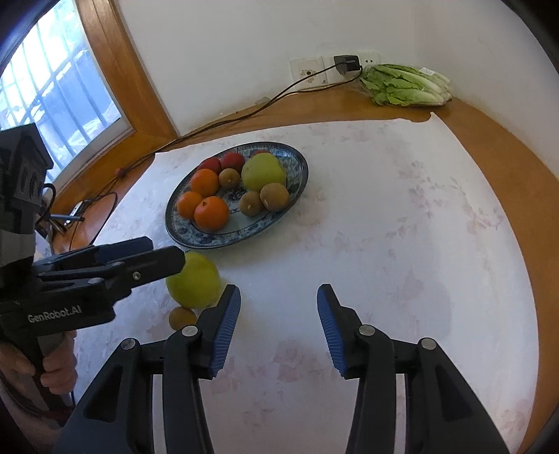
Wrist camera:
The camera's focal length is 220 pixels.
estimated width of the green pear @ (262,169)	4.2 cm.
